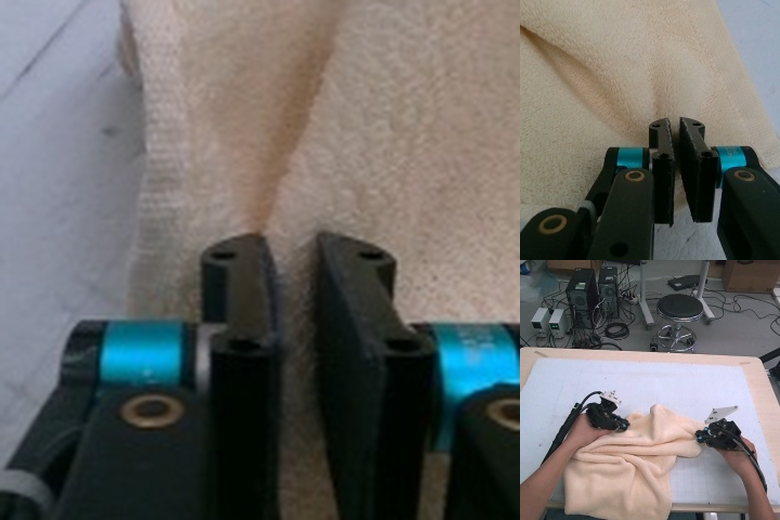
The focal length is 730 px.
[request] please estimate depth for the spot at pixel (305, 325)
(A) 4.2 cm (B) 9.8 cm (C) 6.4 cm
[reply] B
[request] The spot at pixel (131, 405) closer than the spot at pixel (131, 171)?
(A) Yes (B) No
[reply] A
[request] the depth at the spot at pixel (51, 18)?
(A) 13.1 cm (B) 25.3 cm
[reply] A
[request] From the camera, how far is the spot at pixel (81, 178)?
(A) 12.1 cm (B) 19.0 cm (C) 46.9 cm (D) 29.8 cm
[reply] A
